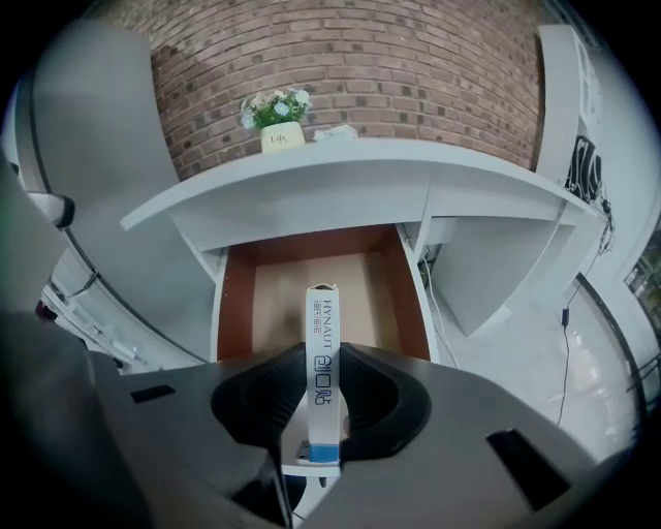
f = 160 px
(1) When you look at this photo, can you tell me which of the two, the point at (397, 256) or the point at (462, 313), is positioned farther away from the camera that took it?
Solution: the point at (462, 313)
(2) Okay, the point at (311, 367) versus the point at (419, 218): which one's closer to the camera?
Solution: the point at (311, 367)
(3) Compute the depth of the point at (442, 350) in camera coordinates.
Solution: roughly 582 mm
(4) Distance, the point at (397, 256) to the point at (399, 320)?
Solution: roughly 113 mm
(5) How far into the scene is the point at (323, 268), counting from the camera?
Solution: roughly 312 mm
